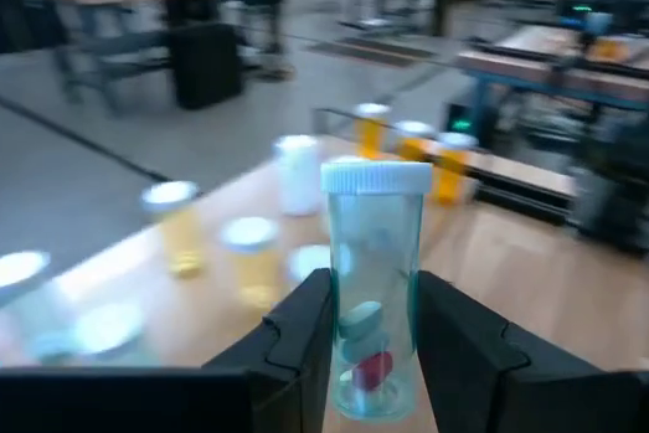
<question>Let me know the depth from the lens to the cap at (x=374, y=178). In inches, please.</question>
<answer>3.5</answer>
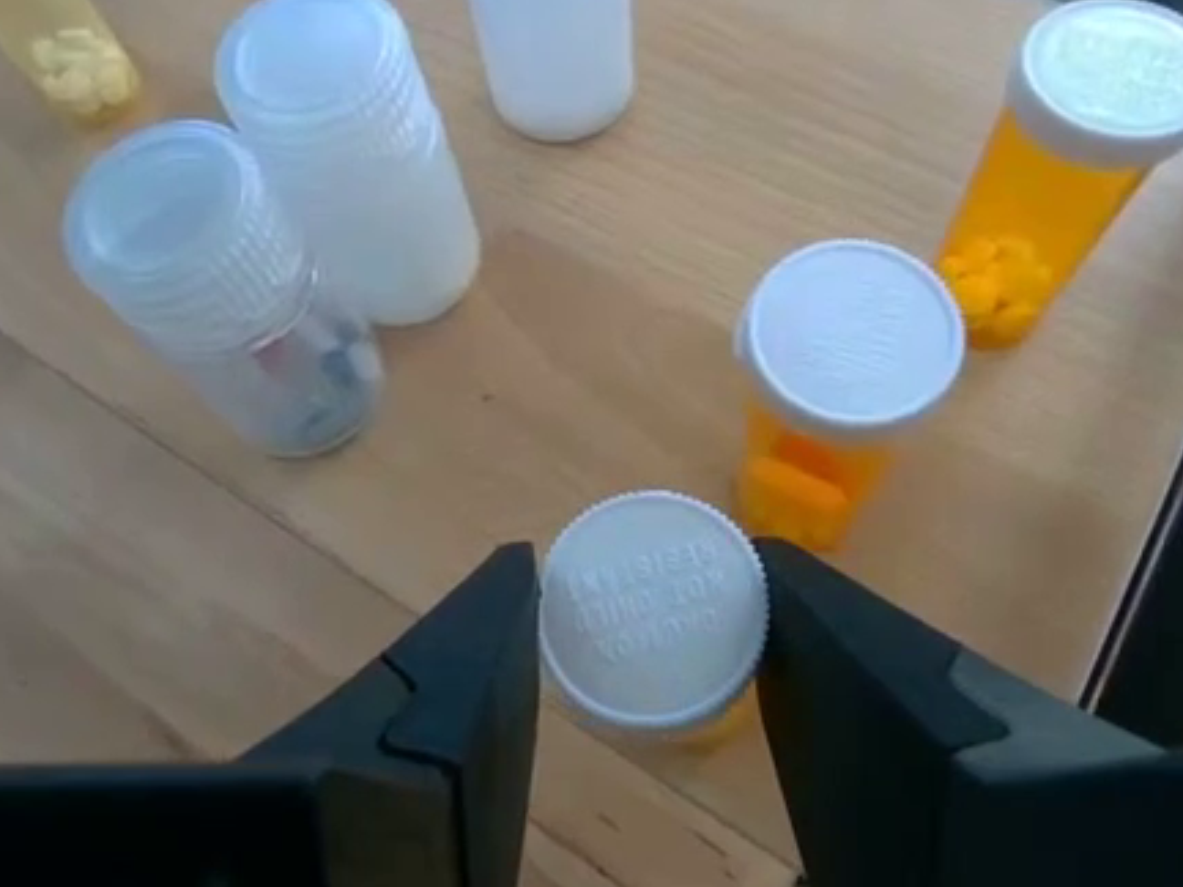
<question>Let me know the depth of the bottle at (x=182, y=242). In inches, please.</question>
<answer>5.1</answer>
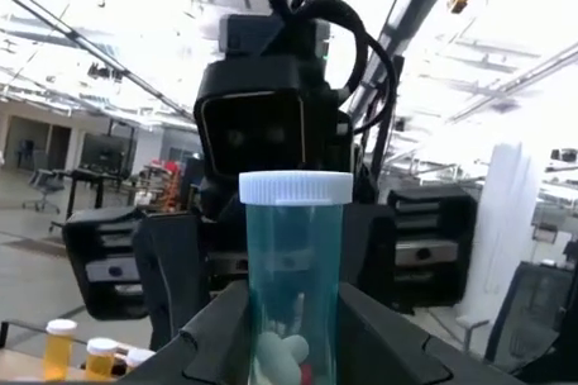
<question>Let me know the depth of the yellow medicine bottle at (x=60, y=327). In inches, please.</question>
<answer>15.8</answer>
